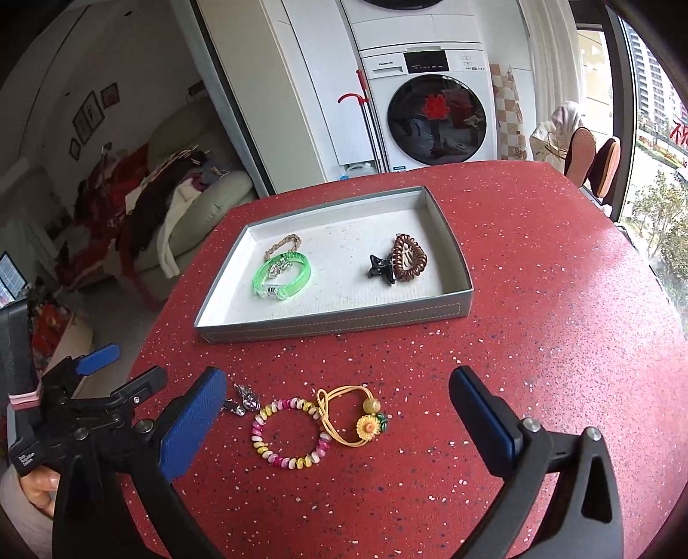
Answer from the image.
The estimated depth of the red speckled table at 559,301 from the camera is 20 cm.
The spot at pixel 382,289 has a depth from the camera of 27 cm.
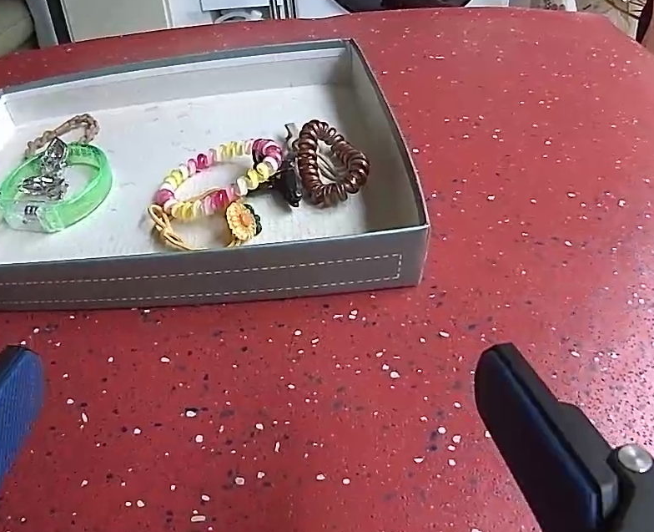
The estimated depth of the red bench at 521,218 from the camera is 26 cm.
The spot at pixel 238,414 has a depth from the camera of 19 cm.
